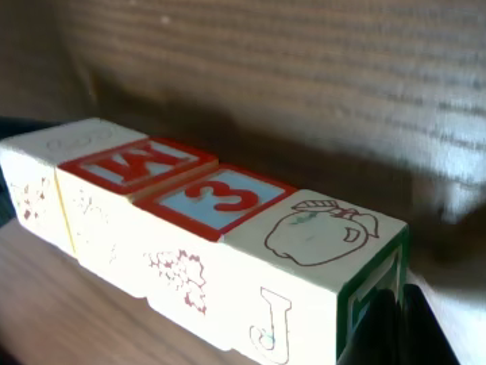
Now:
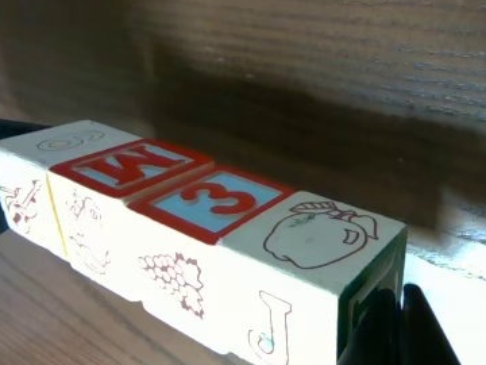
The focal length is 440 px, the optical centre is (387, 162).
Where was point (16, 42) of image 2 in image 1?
out of view
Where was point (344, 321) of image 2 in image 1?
on the gripper
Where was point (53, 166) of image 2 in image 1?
moved
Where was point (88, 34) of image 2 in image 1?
out of view
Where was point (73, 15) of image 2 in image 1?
out of view
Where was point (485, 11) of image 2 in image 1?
out of view
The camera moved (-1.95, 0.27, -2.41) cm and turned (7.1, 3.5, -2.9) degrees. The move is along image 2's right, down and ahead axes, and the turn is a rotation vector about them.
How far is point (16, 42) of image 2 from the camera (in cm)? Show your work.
Same point in image 1: out of view, so can't triangulate
Depth ≈ 19.9 cm
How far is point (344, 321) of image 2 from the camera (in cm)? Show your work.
Same point in image 1: it moves with the camera, so can't triangulate
Depth ≈ 8.3 cm
